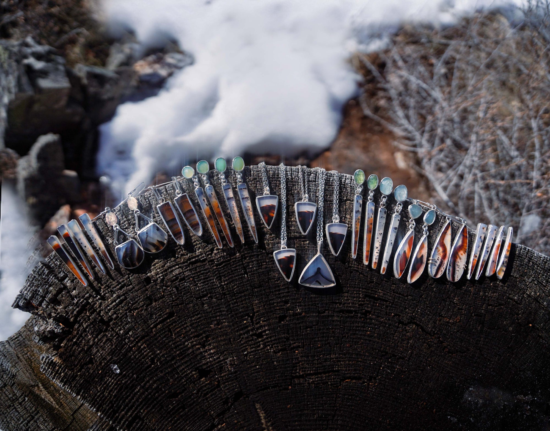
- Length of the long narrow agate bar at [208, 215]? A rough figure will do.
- Roughly 5 cm.
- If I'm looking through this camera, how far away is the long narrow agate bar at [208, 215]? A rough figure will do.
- Roughly 36 cm.
